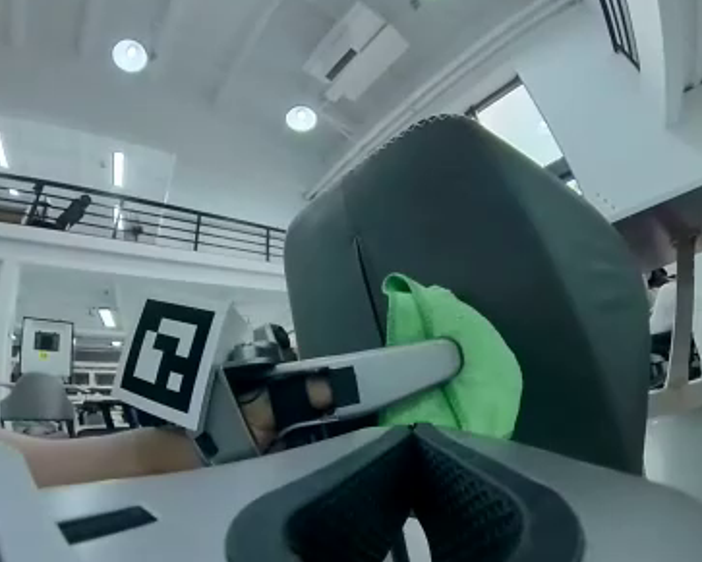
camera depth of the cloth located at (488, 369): 0.5 ft
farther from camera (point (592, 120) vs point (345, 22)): Point (345, 22)
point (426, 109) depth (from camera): 15.1 ft
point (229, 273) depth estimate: 16.0 ft
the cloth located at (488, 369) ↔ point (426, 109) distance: 18.2 ft
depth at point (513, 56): 11.2 ft
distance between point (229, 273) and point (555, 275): 17.0 ft
